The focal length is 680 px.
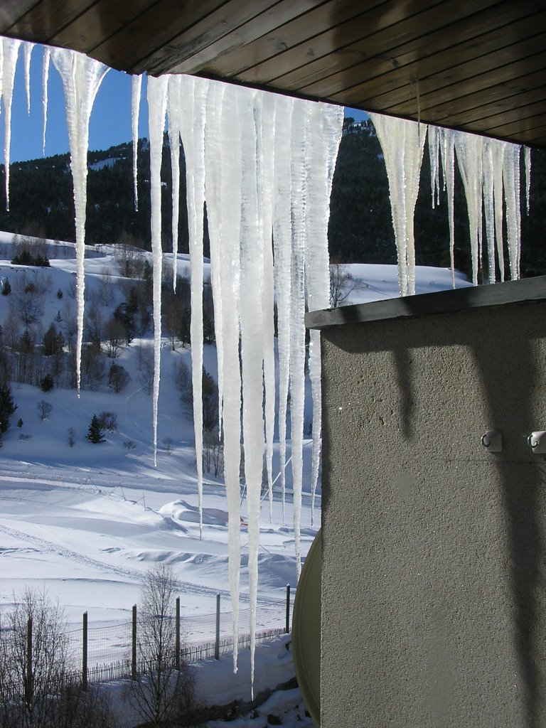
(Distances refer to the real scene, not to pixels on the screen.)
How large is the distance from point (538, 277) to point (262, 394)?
111cm

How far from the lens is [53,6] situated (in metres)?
1.19

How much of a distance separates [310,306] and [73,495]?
17.0 metres

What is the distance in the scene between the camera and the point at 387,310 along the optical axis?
55.0 inches

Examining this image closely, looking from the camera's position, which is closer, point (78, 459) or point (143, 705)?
point (143, 705)

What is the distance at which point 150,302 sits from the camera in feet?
122

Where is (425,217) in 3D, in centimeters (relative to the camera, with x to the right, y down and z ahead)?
(755, -727, 3362)

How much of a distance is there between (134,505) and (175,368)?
1192cm

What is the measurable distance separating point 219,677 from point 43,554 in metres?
4.88

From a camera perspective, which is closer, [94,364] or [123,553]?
[123,553]

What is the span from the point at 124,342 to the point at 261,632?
68.6 feet

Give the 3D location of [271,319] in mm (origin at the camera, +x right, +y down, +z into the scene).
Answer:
(-5, -129, 1965)

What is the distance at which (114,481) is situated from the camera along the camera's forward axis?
1973 centimetres

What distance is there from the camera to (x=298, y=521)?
2109mm

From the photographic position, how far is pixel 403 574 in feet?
4.58

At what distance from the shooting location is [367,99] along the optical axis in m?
1.80

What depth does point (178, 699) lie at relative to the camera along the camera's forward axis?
9891mm

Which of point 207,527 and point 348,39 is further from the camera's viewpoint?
point 207,527

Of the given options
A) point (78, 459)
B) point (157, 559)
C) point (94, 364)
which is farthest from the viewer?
point (94, 364)

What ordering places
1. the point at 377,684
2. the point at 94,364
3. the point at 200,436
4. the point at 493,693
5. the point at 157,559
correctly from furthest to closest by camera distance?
the point at 94,364 > the point at 157,559 > the point at 200,436 > the point at 377,684 > the point at 493,693

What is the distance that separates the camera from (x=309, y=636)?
2.19 meters

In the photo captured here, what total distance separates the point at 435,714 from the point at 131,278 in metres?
38.9

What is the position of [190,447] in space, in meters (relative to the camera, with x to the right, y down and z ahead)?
(-2.88, 2.90, 23.58)
